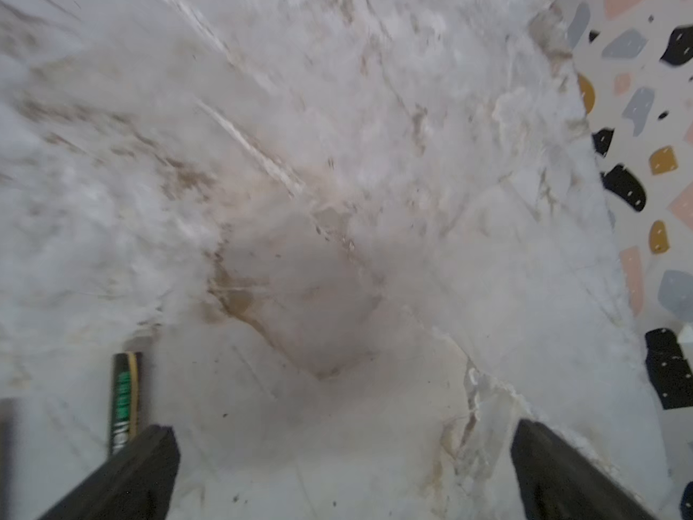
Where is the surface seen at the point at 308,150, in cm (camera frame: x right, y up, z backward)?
(-2.2, 5.8, -19.9)

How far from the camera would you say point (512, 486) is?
196 millimetres

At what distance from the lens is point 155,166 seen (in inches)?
6.67

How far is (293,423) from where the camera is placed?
166 millimetres

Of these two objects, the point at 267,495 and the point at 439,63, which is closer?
the point at 267,495

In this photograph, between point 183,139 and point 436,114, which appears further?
point 436,114

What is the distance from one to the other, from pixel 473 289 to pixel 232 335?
5.41 inches

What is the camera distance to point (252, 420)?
16.1cm

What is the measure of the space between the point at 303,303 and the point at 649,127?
0.347 m

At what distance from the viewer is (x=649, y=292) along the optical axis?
31.0cm

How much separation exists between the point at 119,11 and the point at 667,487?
408 millimetres

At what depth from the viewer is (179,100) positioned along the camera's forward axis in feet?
0.592

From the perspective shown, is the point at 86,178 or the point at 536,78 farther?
the point at 536,78

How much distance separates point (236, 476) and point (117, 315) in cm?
8.0

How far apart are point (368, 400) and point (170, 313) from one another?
0.326 feet

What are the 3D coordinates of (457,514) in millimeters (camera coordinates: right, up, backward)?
(54, -115, -182)

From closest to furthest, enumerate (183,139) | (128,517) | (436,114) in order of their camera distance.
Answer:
(128,517) → (183,139) → (436,114)

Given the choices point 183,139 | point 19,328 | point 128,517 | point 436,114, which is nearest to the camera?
point 128,517

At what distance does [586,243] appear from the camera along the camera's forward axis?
0.847ft

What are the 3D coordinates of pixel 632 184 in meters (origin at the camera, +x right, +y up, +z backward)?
(0.262, 0.066, -0.326)

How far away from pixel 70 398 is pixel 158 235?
6.7 centimetres

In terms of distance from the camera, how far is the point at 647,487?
0.226 meters

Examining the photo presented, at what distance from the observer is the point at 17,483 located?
131 millimetres
